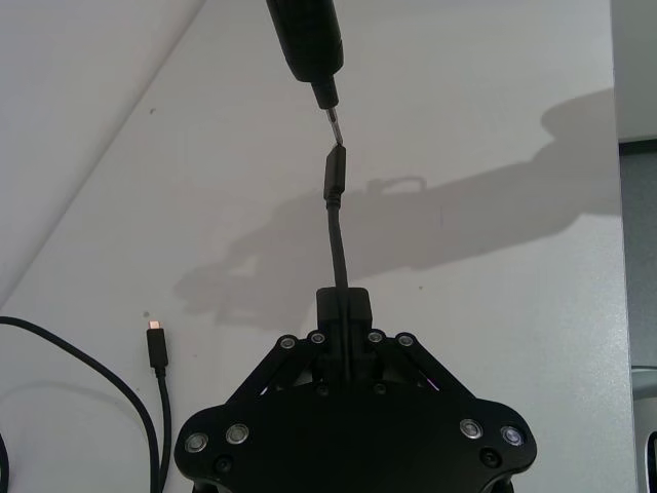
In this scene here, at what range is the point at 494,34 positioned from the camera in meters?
0.414

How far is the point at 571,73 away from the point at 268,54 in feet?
1.068

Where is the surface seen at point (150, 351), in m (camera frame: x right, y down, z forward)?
(-0.117, 0.069, 0.266)

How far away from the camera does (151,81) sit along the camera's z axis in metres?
0.496

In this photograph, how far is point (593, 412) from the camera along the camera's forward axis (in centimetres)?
21.5

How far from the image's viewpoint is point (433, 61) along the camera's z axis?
0.410 meters

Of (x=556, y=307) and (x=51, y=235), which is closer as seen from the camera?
(x=556, y=307)

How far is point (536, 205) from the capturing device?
29.7 centimetres

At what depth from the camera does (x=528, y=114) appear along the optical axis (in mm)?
347

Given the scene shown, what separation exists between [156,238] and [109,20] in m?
0.283

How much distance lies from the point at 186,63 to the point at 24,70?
0.196 metres

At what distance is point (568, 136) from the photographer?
327 millimetres

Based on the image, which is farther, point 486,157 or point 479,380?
point 486,157

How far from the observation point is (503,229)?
11.44 inches

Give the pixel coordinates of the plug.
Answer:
[336,173]

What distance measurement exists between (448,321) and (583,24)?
0.352 meters

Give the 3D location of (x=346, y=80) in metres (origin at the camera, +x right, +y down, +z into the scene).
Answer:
(0.020, -0.175, 0.420)
